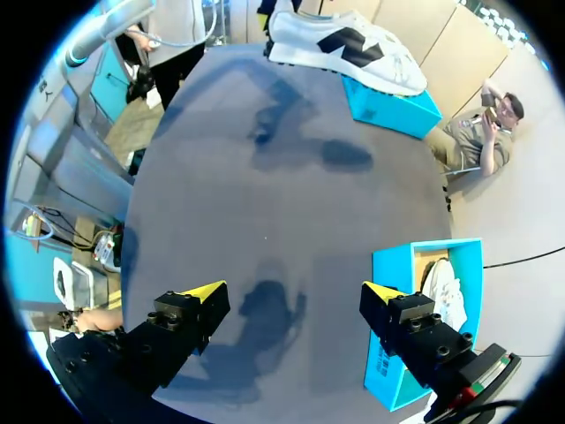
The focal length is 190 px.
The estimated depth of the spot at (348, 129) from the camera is 50 cm.
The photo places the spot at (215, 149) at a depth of 43 cm.
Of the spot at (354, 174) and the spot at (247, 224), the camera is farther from the spot at (354, 174).
